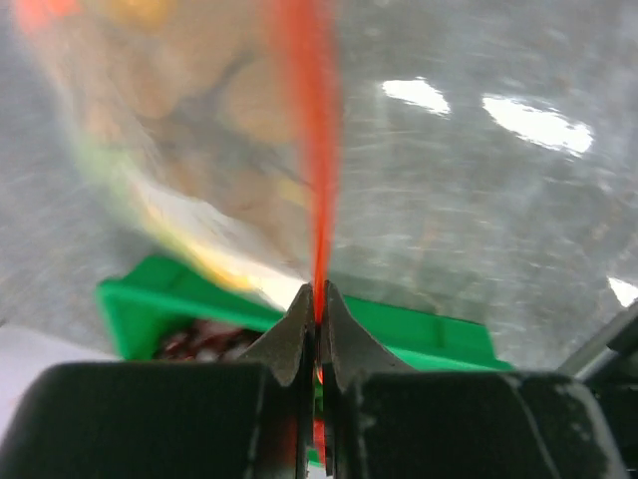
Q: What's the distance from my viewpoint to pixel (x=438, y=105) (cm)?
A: 25.8 centimetres
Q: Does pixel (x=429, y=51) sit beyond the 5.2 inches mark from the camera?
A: Yes
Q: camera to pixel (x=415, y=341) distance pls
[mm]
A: 331 millimetres
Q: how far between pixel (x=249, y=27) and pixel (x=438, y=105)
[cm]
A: 13.3 centimetres
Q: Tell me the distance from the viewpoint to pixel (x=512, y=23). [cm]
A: 22.3 centimetres
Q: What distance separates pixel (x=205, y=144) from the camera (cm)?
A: 30.7 centimetres
